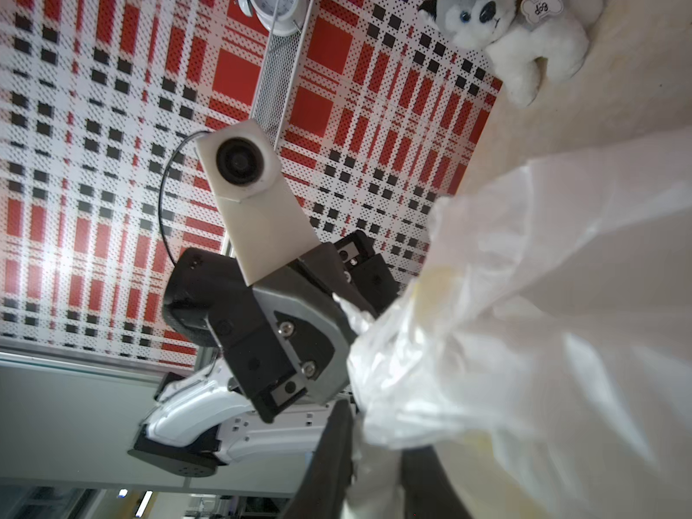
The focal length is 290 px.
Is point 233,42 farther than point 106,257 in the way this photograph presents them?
No

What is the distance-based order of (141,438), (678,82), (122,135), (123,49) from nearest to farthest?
(678,82)
(141,438)
(123,49)
(122,135)

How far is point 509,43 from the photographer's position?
39.3 cm

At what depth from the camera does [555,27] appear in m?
0.362

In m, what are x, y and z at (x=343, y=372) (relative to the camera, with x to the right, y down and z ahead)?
(0.000, 0.046, 0.128)

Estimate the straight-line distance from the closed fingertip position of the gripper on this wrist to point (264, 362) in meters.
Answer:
0.084

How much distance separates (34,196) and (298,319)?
0.713 meters

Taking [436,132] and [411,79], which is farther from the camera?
[436,132]

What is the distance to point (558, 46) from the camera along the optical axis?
375 mm

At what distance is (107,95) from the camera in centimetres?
54.2

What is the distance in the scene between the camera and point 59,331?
67.8 cm

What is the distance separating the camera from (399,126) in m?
0.614

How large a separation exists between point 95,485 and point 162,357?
45.6cm

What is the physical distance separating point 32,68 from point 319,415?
0.697 metres

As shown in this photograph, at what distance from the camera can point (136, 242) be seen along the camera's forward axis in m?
0.630

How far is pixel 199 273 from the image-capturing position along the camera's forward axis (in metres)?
0.222

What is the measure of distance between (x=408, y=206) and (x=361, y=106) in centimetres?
22.7

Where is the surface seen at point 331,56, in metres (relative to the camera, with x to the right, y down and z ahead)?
(-0.026, -0.365, 0.558)

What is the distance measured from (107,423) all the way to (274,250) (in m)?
0.916

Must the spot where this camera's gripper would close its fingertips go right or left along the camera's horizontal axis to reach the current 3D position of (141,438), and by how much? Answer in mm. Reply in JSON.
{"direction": "left", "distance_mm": 253}

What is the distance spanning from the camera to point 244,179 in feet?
0.507

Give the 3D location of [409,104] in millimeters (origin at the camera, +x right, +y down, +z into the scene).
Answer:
(137, -306, 600)

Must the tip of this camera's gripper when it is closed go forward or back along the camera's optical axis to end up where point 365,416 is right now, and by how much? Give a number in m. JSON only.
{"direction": "back", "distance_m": 0.020}

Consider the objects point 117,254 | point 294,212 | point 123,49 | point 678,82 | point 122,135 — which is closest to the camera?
point 294,212

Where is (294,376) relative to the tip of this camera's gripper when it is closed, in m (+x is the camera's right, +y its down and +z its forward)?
(-0.037, 0.012, 0.072)

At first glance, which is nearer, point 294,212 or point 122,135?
point 294,212

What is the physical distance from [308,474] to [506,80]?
0.583 meters
